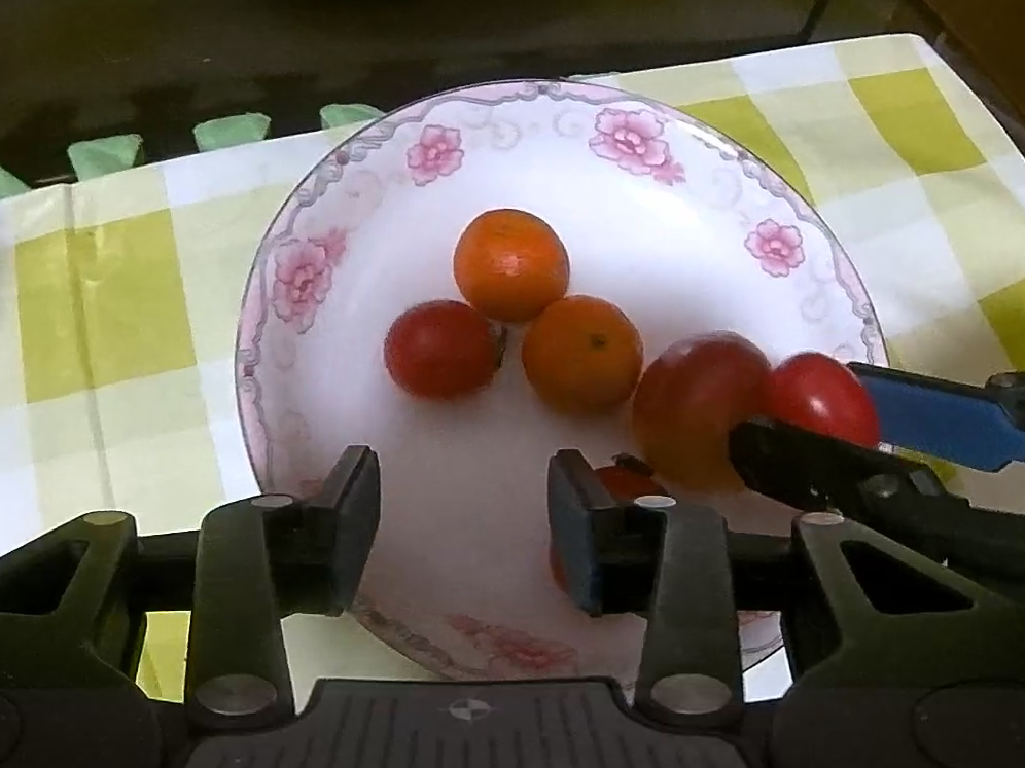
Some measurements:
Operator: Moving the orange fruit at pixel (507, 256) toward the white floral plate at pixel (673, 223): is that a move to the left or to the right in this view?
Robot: Right
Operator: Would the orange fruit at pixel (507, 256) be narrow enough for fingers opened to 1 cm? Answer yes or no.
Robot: No
